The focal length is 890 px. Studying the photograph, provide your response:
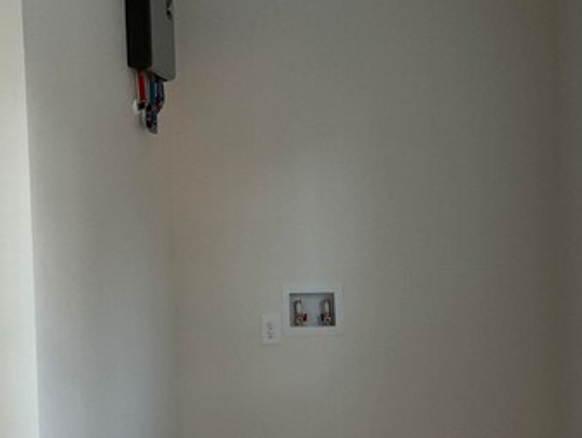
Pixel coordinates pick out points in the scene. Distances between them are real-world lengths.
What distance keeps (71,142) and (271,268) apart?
43.3 inches

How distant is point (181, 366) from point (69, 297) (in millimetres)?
1072

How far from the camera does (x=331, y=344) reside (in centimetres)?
317

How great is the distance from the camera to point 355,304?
3158 mm

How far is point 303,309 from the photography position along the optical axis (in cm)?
318

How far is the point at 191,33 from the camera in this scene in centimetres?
323

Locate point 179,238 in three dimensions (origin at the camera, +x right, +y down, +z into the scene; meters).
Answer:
(-0.41, 0.07, 3.24)

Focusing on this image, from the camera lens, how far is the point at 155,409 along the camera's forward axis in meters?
2.97

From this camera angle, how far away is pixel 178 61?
3.23m

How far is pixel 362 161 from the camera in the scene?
10.3 feet

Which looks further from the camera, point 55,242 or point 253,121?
point 253,121

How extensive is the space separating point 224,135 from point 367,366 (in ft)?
3.19

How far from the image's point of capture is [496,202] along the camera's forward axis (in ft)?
10.1

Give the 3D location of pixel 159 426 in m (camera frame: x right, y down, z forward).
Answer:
(-0.45, 0.72, 3.00)

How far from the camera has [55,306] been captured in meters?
2.15

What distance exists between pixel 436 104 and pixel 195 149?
86 centimetres

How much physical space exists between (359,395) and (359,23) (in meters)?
1.31

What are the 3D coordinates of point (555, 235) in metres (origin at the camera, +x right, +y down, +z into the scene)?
(0.88, 0.06, 3.06)

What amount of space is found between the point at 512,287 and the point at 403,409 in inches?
22.3

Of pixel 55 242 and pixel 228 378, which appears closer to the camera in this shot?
pixel 55 242

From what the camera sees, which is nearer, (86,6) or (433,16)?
(86,6)
